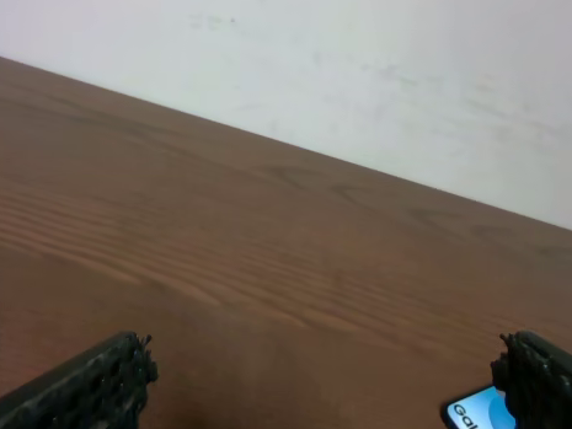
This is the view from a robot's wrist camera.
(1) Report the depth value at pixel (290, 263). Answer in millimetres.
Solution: about 384 mm
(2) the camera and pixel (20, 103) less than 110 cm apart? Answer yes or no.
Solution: yes
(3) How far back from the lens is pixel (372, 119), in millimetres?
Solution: about 575 mm
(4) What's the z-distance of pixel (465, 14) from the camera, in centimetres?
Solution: about 49.0 cm
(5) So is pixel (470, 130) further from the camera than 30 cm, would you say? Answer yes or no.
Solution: yes
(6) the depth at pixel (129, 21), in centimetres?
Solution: about 55.6 cm
